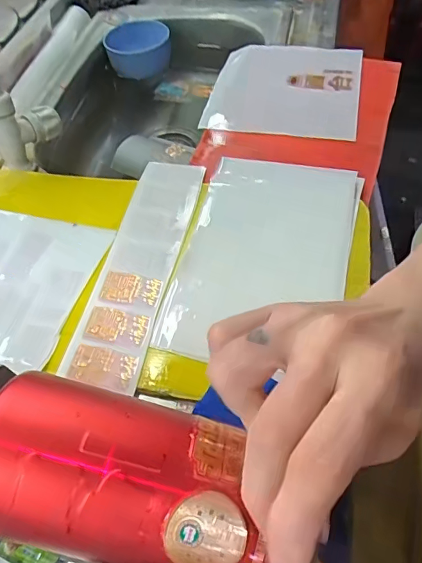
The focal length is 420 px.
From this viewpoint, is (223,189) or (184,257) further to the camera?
(223,189)

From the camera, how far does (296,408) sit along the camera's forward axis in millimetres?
158

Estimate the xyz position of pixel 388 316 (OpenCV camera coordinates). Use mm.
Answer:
(84, 17, 200)

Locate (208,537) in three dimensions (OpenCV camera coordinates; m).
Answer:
(-0.001, 0.120, 0.199)

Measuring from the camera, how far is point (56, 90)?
2.200ft

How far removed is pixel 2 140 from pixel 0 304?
205 millimetres

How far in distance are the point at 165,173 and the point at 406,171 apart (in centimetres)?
136.9

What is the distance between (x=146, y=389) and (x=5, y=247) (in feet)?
0.76

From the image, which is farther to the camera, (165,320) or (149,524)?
(165,320)

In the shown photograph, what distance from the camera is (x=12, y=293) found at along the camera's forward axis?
0.43m

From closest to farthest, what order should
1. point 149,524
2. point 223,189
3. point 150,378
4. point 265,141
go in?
point 149,524
point 150,378
point 223,189
point 265,141

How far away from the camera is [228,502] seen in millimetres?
203

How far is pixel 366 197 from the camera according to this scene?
1.515 feet

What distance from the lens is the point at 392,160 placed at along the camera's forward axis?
5.145 ft

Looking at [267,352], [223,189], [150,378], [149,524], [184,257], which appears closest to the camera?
[267,352]

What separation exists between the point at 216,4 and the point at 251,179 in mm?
476

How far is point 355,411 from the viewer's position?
0.15 m

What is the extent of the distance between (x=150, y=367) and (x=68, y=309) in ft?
0.35

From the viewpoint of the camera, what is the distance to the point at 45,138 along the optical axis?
526 mm

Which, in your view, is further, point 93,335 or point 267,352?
point 93,335

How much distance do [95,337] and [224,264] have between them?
14.1 centimetres

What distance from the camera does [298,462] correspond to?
0.14 m

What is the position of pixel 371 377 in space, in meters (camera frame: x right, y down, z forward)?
(0.059, 0.035, 0.156)
